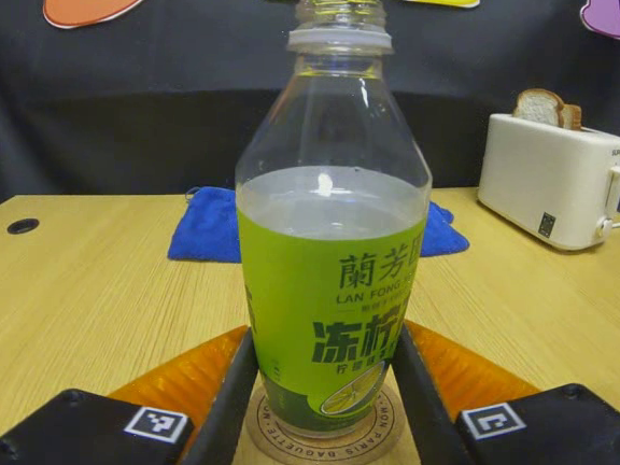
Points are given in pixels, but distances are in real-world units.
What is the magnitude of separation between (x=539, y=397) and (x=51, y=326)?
301mm

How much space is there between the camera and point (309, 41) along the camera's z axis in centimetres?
7.5

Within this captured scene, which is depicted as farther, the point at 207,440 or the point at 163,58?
the point at 163,58

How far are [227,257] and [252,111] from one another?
0.777 ft

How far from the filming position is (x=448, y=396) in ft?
0.293

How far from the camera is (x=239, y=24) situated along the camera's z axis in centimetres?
37.8

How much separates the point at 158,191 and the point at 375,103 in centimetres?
47.3

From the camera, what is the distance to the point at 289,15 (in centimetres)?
37.5

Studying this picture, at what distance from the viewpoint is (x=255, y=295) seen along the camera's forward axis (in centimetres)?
10.5

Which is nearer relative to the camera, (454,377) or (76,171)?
(454,377)

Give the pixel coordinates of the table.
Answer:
[62,282]

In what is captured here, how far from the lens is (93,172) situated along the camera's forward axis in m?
0.464

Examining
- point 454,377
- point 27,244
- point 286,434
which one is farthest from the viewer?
point 27,244

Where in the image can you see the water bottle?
(329, 271)

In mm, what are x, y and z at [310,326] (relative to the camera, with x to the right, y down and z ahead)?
(0, 31, 97)

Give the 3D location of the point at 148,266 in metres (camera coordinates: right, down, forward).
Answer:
(-0.155, 0.041, 0.304)

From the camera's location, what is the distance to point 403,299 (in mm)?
106

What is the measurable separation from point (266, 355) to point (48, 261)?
1.024 ft

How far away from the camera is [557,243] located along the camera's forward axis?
31.9 cm
